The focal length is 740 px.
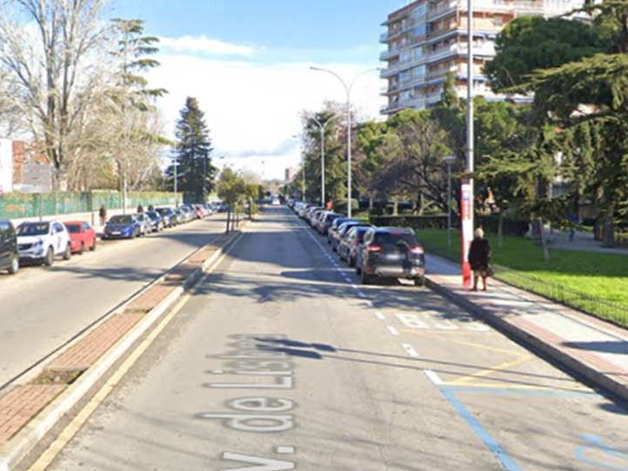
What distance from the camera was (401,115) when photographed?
69927 millimetres

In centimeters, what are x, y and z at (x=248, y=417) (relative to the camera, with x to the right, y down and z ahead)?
(-68, 189, 764)

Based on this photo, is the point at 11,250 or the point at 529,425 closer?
the point at 529,425

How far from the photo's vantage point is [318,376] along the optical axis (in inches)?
379

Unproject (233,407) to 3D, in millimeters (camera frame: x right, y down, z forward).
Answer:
(-876, 1869, 7987)

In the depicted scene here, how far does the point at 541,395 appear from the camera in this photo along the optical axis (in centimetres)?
905

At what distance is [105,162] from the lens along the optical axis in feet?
174

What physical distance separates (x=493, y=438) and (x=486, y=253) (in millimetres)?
11572

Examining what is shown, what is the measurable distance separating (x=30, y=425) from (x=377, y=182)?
43330 mm

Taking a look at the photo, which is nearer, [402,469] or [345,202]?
[402,469]

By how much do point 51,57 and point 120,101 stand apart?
5505mm

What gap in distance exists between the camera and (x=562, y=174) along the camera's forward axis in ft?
51.5

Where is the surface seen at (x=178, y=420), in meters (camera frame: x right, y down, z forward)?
(-1.38, 1.88, 7.43)

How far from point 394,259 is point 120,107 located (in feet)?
111

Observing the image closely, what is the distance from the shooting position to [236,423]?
7409mm

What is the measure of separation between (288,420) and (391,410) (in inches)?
48.0

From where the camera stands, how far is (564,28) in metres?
34.7

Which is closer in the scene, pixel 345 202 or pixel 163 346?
pixel 163 346

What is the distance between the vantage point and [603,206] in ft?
51.3

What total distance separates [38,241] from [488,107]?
33.8m

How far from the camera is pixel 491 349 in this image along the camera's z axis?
1201 cm

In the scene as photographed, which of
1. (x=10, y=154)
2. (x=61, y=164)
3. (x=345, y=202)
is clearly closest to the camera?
(x=10, y=154)

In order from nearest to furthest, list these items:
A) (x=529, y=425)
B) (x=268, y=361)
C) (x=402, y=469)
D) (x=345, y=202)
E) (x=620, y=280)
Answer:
1. (x=402, y=469)
2. (x=529, y=425)
3. (x=268, y=361)
4. (x=620, y=280)
5. (x=345, y=202)
